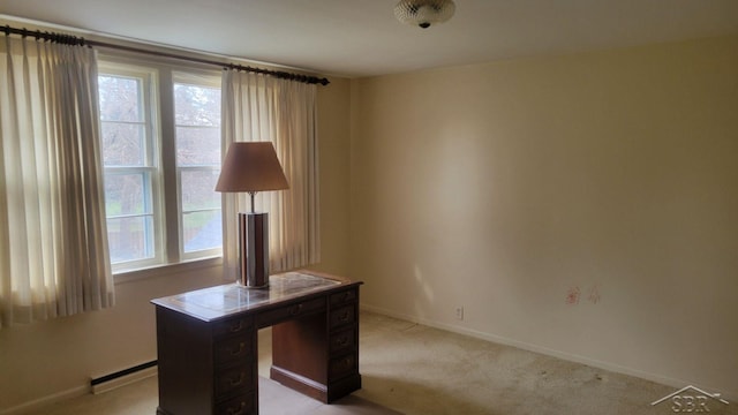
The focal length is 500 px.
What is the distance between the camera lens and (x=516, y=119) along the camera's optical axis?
13.0 feet

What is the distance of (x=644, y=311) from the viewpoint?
3.49 m

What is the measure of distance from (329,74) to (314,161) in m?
0.84

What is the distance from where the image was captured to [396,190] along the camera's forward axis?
15.7 feet

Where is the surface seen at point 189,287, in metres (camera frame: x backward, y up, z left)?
(-3.78, -0.60, 1.35)

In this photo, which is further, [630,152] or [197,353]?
[630,152]

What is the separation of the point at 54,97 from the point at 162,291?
1.46 meters

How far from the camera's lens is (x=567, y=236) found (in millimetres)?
3789

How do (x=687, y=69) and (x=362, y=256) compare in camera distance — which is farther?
(x=362, y=256)

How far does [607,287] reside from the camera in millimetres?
3629

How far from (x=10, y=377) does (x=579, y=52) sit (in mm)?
4238

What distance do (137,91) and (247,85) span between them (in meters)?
0.82

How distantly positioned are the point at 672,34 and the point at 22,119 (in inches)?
153

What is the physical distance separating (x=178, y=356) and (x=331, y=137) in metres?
2.70

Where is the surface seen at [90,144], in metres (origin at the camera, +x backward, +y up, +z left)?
(-3.10, 0.39, 1.72)

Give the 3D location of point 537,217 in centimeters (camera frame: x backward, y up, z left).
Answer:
(-392, -8, -132)

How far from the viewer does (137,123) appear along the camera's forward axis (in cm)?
347

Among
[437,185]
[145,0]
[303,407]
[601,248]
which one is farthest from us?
[437,185]

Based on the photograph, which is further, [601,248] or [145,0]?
[601,248]

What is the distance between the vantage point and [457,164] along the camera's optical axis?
14.2 ft

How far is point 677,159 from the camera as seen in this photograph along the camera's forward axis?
331cm

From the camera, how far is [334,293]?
3176 mm

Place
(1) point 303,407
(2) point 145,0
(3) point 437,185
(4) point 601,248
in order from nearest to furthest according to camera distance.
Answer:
(2) point 145,0 < (1) point 303,407 < (4) point 601,248 < (3) point 437,185
